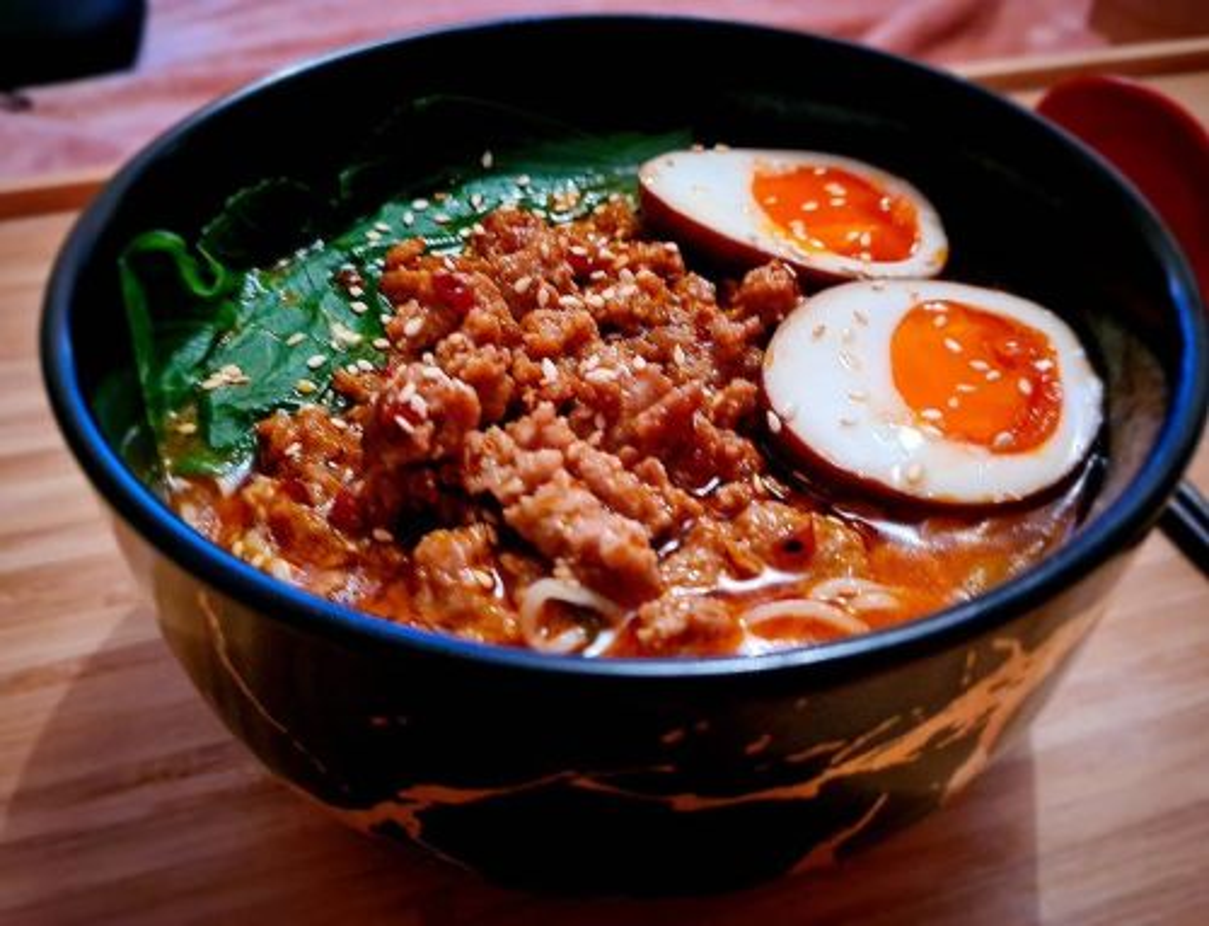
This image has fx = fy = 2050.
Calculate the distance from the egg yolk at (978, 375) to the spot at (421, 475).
Approximately 8.9 centimeters.
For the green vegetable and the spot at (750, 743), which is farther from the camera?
The green vegetable.
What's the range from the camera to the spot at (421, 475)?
Approximately 28.5 centimeters.
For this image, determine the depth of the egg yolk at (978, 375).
Approximately 31.4 centimeters.
